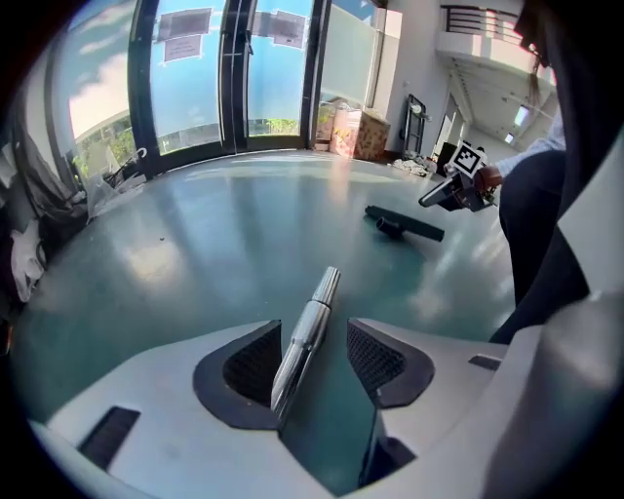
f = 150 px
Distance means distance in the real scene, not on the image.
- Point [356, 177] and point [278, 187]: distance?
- My estimate is 49.5 cm.
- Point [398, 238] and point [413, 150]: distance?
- My estimate is 258.0 cm.
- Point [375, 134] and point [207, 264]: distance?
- My estimate is 187.4 cm.
